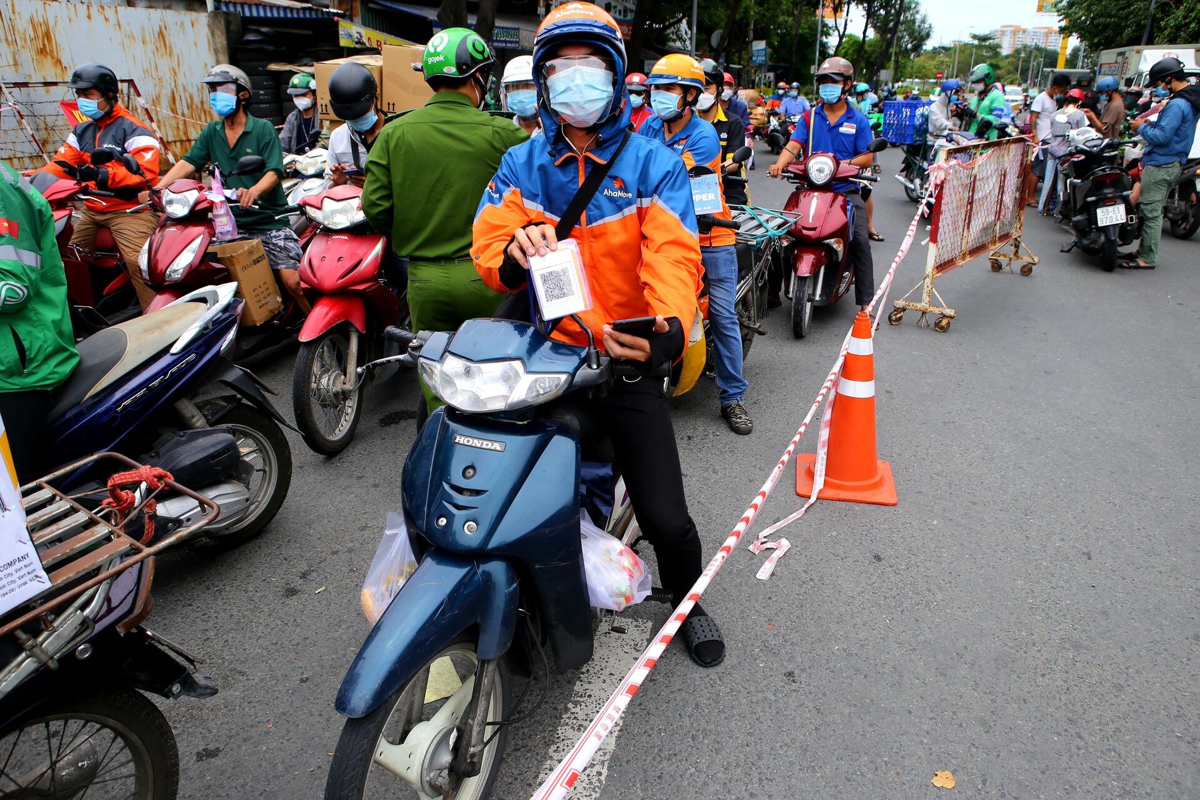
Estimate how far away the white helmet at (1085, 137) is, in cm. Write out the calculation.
Endpoints: (1065, 135), (1104, 140)
True size ≈ 41.9 cm
Size in the image = √((1104 − 1065)² + (140 − 135)²) = 39 px
Focal length ≈ 790 px
Distance from the camera = focal length × true size ÷ size in the image = 790 × 41.9 ÷ 39 = 848.7 cm
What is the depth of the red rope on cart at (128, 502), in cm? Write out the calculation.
Endpoints: (165, 470), (139, 542)
True size ≈ 19.0 cm
Size in the image = √((165 − 139)² + (542 − 470)²) = 77 px
Distance from the camera = focal length × true size ÷ size in the image = 790 × 19.0 ÷ 77 = 194.9 cm
